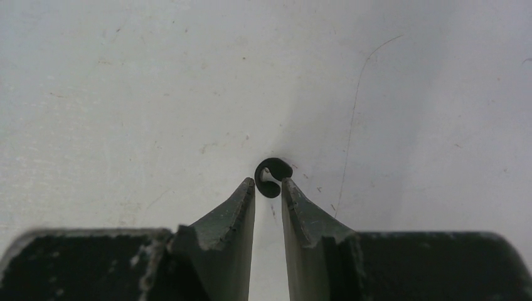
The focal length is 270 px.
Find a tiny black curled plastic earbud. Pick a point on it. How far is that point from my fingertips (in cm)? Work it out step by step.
Where the fingertips would meet: pixel (266, 183), depth ~ 14.9 cm
Tiny black curled plastic earbud: pixel (274, 175), depth ~ 18.2 cm
Forward = object depth - fingertip depth = 18.2 - 14.9 = 3.3 cm
Right of the fingertips ~ 0.5 cm
Down from the fingertips ~ -0.1 cm
Distance = sqrt(forward**2 + right**2 + down**2) = sqrt(3.3**2 + 0.5**2 + (-0.1)**2) = 3.3 cm
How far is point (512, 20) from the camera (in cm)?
22.9
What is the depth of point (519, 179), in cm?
26.0
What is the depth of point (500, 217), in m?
0.26
